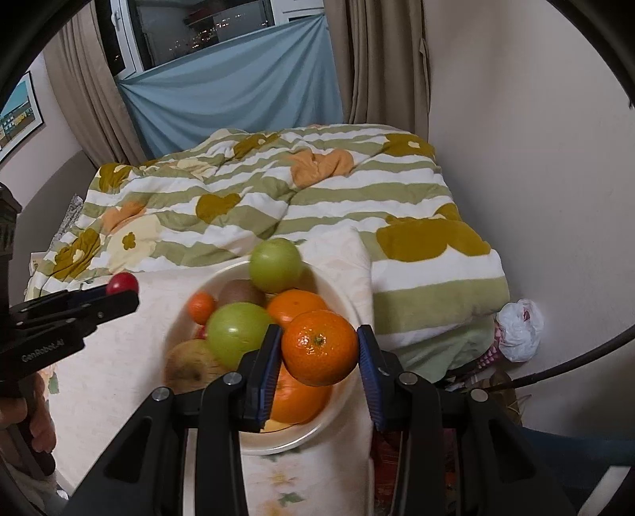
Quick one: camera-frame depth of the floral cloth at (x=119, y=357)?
24.2 centimeters
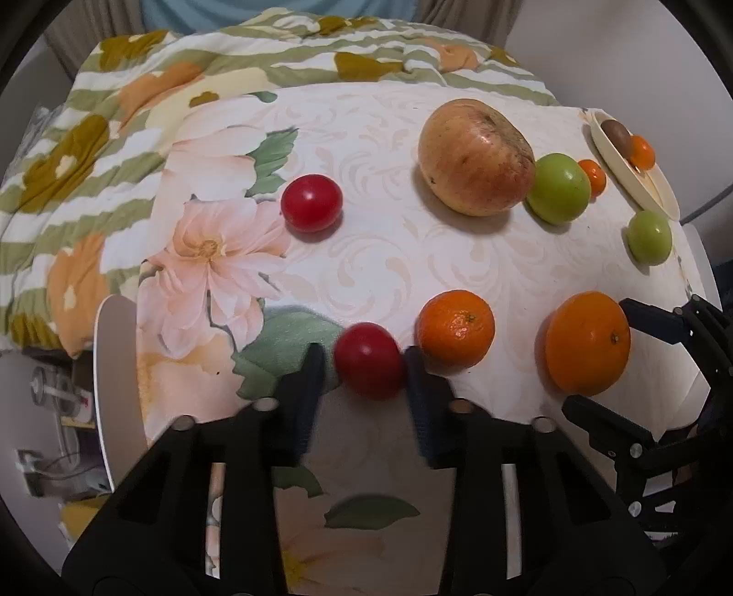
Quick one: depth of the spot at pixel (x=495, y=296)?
14.9 centimeters
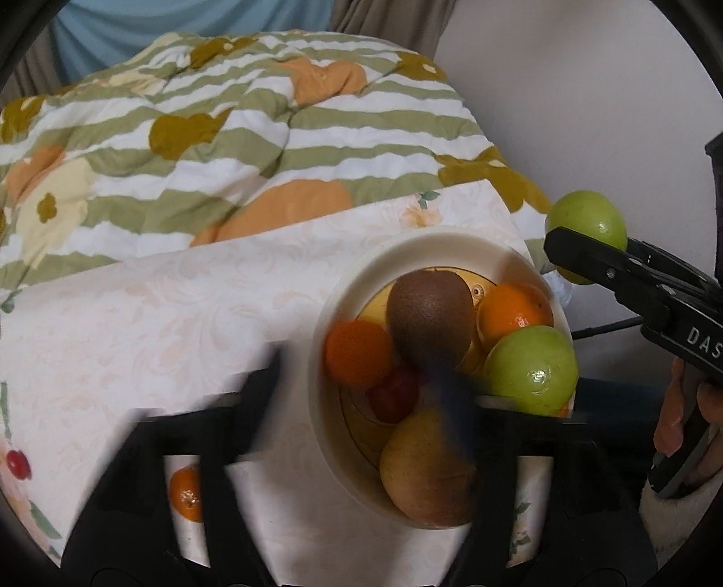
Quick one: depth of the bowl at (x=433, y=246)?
18.4 centimeters
